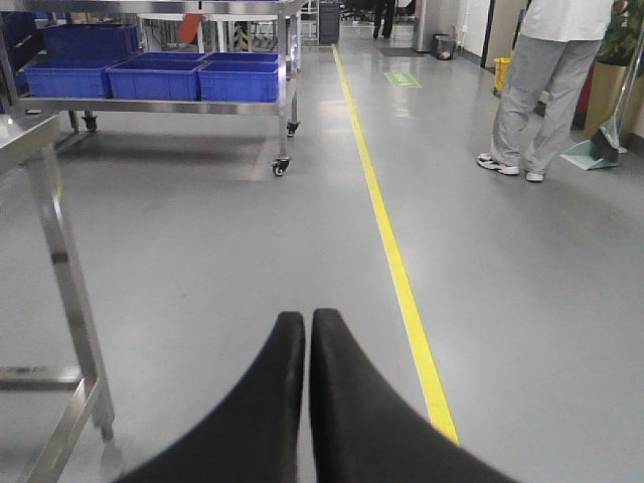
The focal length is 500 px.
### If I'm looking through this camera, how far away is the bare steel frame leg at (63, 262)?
The bare steel frame leg at (63, 262) sits about 38.9 inches away.

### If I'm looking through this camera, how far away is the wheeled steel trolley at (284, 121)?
The wheeled steel trolley at (284, 121) sits about 103.8 inches away.

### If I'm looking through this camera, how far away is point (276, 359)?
Point (276, 359) sits about 3.6 inches away.

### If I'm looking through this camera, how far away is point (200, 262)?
Point (200, 262) sits about 75.8 inches away.

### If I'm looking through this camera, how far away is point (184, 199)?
Point (184, 199) sits about 95.7 inches away.

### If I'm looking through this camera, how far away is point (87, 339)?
Point (87, 339) sits about 41.9 inches away.

